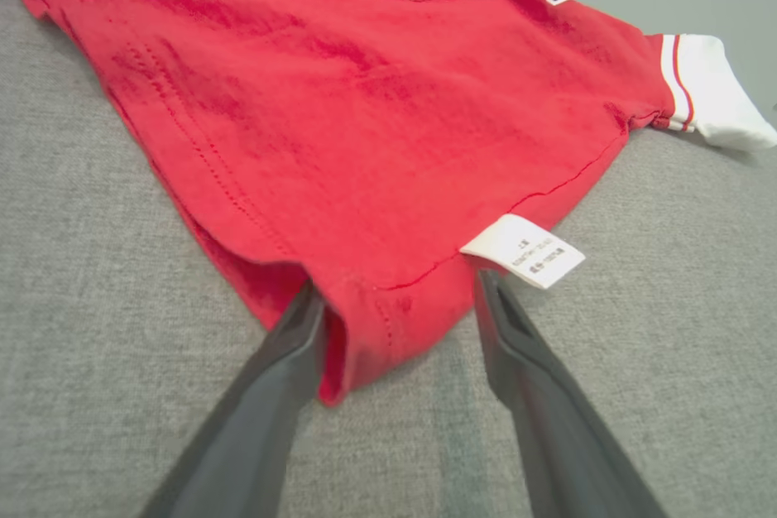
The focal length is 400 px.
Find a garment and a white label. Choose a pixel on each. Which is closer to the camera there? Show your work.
Garment: at (361, 110), depth: about 15.6 cm
White label: at (515, 242), depth: about 12.8 cm
Compare the depths: 12.8 < 15.6
Closer to the camera: white label
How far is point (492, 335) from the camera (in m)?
0.087
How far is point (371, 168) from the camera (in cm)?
14.5
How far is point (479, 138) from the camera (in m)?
0.168
